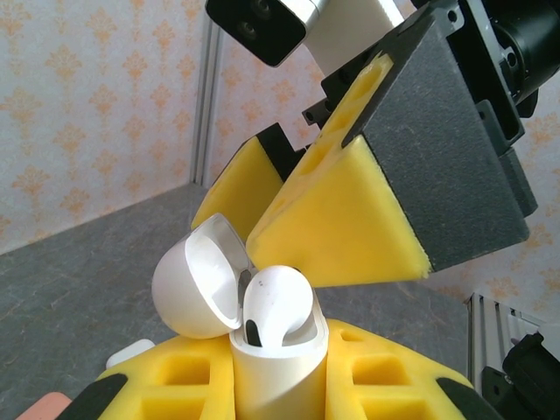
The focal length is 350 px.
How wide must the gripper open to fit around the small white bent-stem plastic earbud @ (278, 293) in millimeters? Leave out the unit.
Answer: 14
